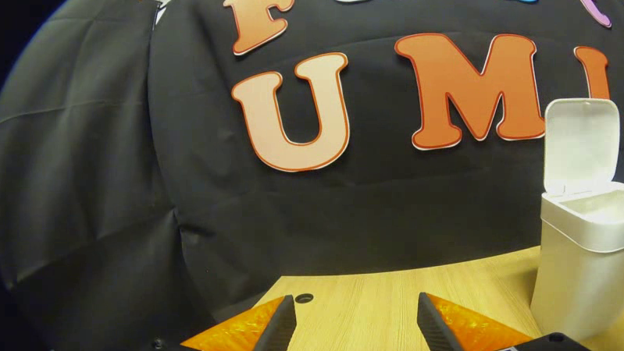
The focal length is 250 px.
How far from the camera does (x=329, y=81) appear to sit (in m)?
0.534

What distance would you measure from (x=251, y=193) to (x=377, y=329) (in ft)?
1.640

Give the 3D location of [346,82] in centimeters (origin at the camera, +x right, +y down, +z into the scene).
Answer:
(7.0, -24.0, 52.4)

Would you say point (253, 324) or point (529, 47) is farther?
point (529, 47)

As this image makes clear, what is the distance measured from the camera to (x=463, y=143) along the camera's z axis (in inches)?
18.46

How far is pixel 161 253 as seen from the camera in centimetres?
58.9

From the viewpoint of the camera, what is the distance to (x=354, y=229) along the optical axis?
1.997 ft

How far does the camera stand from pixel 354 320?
46.4 cm

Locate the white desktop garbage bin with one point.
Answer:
[589, 271]

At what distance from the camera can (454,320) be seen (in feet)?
0.295

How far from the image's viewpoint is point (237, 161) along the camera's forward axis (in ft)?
2.196

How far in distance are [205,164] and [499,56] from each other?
81.6cm

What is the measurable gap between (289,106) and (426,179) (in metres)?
0.375

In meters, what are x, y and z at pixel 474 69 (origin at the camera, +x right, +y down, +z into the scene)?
(0.338, -0.277, 0.415)

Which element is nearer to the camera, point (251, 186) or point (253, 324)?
point (253, 324)

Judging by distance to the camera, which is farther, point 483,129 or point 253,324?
point 483,129

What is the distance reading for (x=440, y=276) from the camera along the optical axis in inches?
21.22

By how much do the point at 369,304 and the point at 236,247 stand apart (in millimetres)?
432
